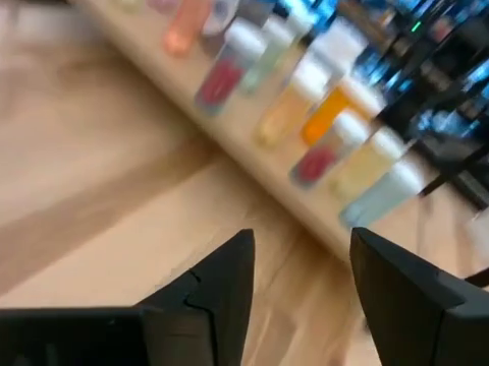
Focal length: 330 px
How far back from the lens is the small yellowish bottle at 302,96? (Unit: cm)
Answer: Estimated at 23.5 centimeters.
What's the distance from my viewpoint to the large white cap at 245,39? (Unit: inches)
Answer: 8.6 inches.
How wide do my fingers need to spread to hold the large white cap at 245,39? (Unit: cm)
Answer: 2.7 centimeters or so.
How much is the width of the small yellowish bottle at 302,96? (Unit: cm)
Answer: 2.6 centimeters or so.
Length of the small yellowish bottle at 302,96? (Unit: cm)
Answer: I make the small yellowish bottle at 302,96 about 7.9 centimeters.
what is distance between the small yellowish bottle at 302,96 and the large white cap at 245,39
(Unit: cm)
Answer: Roughly 5.4 centimeters.
